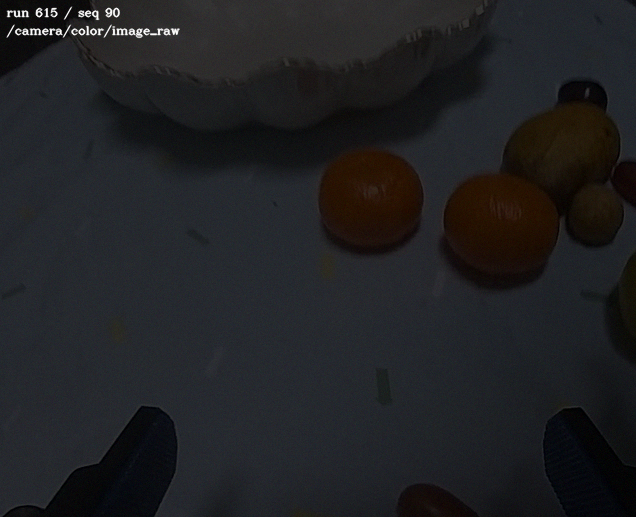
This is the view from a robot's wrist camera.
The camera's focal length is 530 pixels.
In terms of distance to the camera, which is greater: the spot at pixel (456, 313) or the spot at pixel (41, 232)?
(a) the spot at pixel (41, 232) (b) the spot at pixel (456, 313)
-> a
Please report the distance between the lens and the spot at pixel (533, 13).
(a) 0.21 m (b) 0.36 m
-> b
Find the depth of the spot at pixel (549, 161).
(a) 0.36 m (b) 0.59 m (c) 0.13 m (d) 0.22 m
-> d
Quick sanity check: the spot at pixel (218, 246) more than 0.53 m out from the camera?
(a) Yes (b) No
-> b
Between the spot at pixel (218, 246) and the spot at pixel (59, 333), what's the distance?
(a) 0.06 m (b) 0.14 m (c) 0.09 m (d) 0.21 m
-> c
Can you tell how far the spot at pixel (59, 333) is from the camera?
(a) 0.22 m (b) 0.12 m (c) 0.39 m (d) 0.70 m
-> a
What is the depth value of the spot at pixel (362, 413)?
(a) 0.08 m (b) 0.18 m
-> b
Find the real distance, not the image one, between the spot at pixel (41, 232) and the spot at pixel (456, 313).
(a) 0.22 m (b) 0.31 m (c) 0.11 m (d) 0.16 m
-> a
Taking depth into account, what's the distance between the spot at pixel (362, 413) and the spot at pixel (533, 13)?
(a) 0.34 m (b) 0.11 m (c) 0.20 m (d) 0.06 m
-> a
